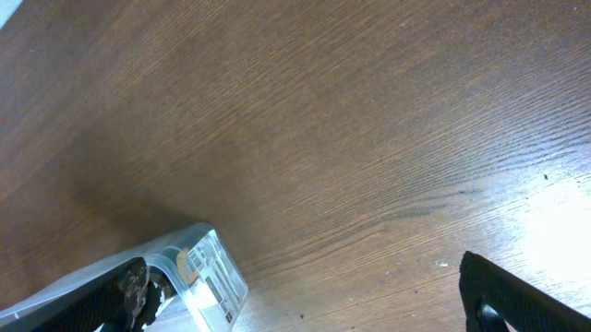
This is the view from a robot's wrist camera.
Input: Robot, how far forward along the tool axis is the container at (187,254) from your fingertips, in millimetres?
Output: Still 163mm.
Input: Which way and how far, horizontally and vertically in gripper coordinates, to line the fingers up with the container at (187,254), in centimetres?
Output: Move the gripper 11cm left and 14cm down.
